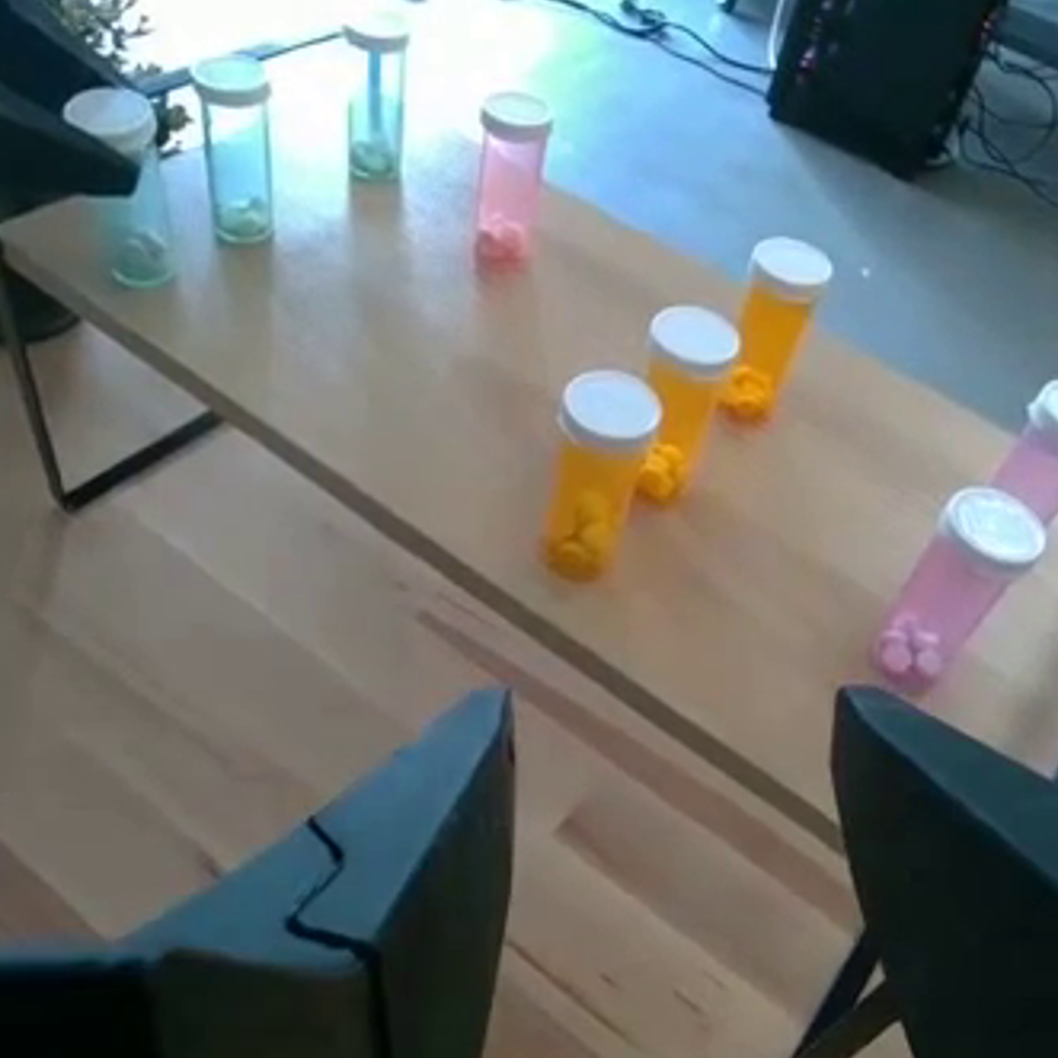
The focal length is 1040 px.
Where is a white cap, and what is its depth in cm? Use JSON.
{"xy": [612, 410], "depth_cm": 27.3}
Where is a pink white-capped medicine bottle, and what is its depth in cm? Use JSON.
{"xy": [513, 113], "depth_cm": 37.0}
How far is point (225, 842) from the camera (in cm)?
39.3
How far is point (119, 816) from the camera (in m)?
0.392
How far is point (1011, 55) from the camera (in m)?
3.122
